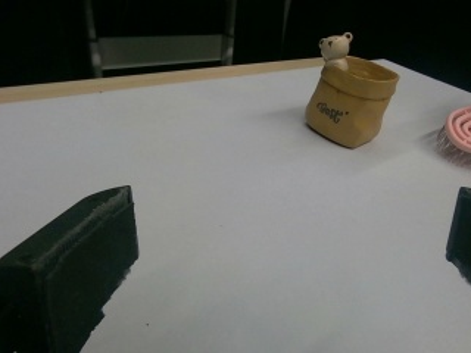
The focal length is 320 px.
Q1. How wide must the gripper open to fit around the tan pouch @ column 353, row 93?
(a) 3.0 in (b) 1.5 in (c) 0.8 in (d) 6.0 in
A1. (a) 3.0 in

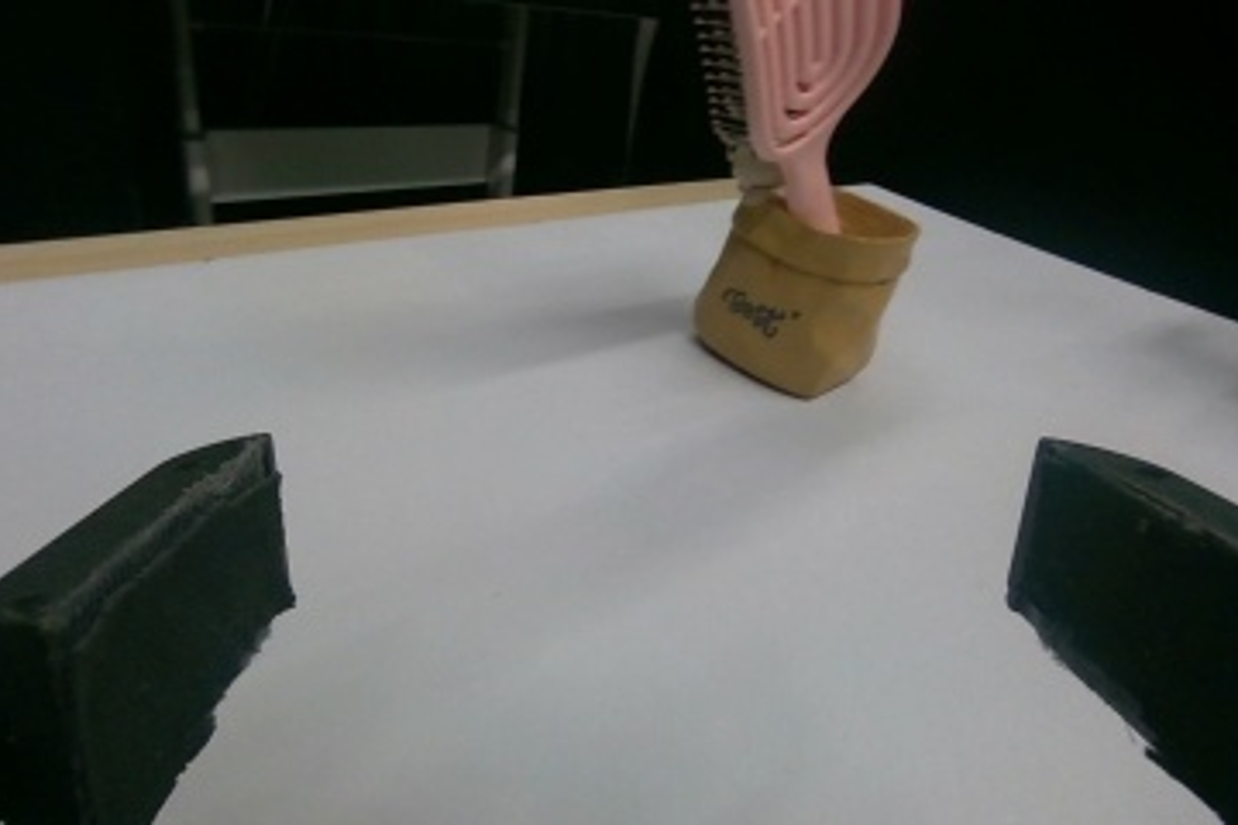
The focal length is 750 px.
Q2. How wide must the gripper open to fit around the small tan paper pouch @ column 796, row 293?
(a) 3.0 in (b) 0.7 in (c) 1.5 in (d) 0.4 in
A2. (a) 3.0 in

